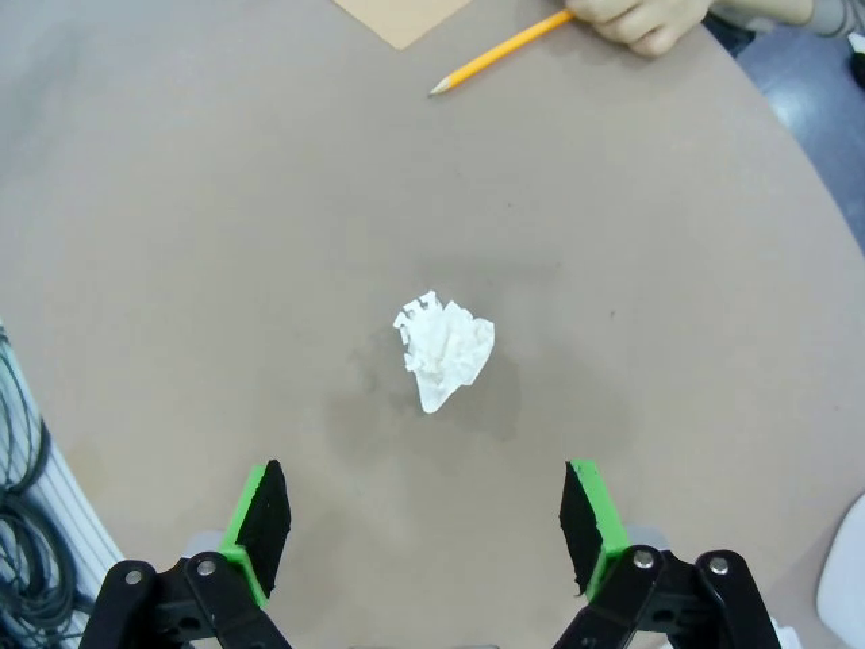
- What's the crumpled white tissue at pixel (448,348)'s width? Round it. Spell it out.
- Five centimetres
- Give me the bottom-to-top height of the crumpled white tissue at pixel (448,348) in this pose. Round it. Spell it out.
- Four centimetres
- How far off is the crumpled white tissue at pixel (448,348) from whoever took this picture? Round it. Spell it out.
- Twenty-five centimetres
